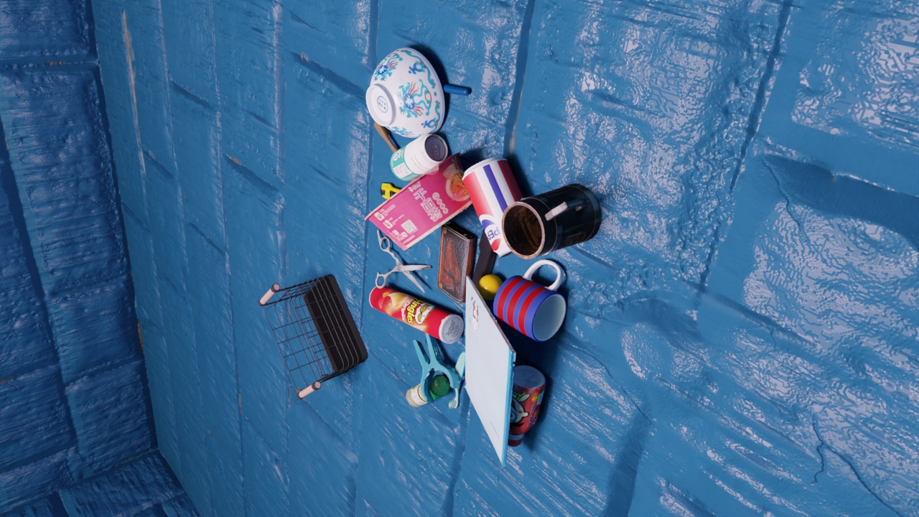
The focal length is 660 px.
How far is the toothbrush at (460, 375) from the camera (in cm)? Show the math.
Opposite edges: (462, 352), (453, 408)
Actual span across the view ≈ 10.1 cm
Apparent span = √((462 - 453)² + (408 - 352)²) = 57 px
Depth = focal length × actual span / apparent span = 660 × 10.1 / 57 = 116.9 cm
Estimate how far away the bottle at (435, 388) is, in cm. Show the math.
Opposite edges: (407, 401), (448, 381)
Actual span across the view ≈ 8.8 cm
Apparent span = √((448 - 407)² + (401 - 381)²) = 46 px
Depth = focal length × actual span / apparent span = 660 × 8.8 / 46 = 126.3 cm
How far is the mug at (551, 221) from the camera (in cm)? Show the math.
Opposite edges: (503, 235), (599, 205)
Actual span across the view ≈ 12.8 cm
Apparent span = √((599 - 503)² + (235 - 205)²) = 101 px
Depth = focal length × actual span / apparent span = 660 × 12.8 / 101 = 83.6 cm
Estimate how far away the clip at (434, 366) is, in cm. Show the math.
Opposite edges: (425, 333), (455, 407)
Actual span across the view ≈ 14.2 cm
Apparent span = √((455 - 425)² + (407 - 333)²) = 80 px
Depth = focal length × actual span / apparent span = 660 × 14.2 / 80 = 117.2 cm
